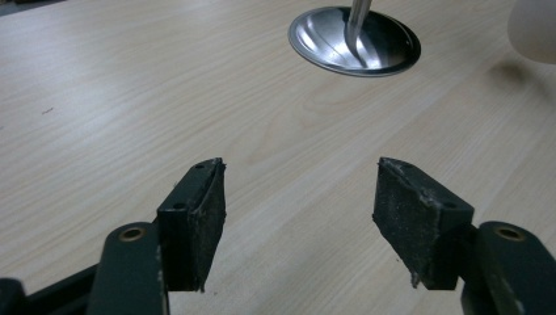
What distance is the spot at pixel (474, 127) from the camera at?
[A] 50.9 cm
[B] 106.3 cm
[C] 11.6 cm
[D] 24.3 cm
[D] 24.3 cm
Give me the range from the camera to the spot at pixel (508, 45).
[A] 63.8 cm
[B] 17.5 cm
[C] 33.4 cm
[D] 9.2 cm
[C] 33.4 cm
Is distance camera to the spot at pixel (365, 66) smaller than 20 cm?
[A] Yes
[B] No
[B] No
